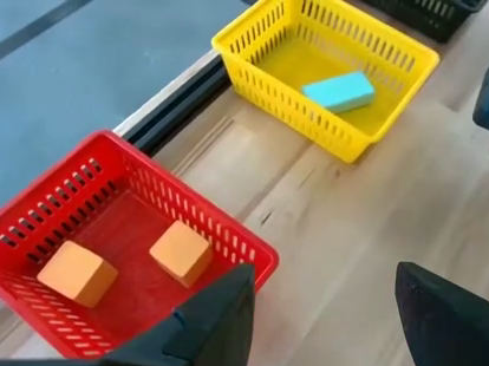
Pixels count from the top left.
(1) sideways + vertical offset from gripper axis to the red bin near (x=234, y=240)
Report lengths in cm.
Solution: Left by 5.0 cm, then down by 4.4 cm
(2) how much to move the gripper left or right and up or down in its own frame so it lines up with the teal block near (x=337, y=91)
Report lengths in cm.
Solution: Right by 2.5 cm, then up by 4.3 cm
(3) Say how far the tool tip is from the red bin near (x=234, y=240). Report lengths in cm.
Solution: Around 14.7 cm
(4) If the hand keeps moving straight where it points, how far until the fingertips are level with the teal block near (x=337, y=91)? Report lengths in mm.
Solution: Around 255 mm
